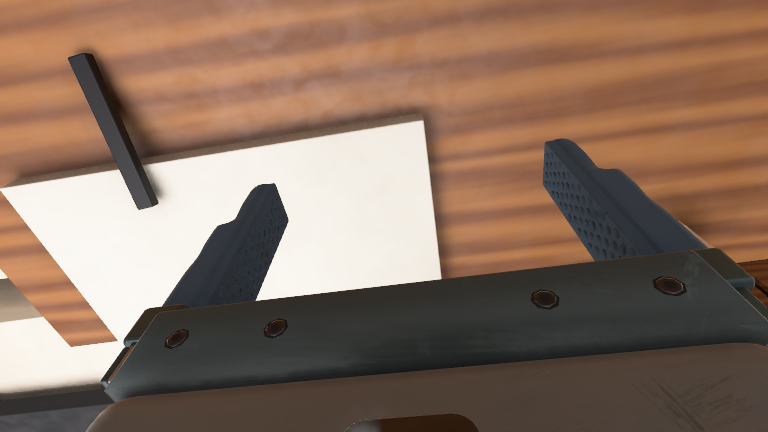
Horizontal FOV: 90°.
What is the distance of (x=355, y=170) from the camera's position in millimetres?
393

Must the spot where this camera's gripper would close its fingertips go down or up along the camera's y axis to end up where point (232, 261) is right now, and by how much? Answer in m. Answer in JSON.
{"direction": "down", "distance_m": 0.028}

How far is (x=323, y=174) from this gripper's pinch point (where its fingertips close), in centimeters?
24.5

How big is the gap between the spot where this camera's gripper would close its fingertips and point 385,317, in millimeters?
98

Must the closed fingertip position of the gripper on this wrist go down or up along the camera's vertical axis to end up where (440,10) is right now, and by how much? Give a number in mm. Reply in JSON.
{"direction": "up", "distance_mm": 167}

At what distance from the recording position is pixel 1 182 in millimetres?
428

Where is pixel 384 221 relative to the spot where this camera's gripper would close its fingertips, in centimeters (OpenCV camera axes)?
(-1.0, 2.0, 26.2)

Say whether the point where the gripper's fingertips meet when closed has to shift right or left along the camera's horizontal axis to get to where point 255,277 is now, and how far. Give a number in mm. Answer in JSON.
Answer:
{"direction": "left", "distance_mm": 55}

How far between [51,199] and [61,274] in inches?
5.61

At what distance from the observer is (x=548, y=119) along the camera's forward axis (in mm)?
390

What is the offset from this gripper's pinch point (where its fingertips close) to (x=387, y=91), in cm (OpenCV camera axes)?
(-0.7, -10.8, 21.2)

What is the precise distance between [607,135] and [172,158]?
0.45 metres

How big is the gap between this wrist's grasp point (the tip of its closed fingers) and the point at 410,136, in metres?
0.22

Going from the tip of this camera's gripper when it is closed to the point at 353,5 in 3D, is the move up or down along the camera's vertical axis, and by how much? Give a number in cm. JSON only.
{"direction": "up", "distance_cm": 17.1}

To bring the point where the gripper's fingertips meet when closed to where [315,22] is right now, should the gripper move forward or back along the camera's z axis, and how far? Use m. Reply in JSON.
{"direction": "forward", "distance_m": 0.181}

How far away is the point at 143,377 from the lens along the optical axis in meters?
0.07

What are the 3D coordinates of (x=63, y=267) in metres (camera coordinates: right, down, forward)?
(-0.384, 0.062, 0.460)

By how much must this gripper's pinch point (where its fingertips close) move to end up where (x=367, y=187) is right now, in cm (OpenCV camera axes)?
(-2.7, -1.6, 24.0)

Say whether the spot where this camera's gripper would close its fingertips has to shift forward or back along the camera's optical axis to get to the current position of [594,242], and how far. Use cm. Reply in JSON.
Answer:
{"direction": "back", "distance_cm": 4.5}

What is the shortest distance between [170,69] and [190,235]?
0.18m
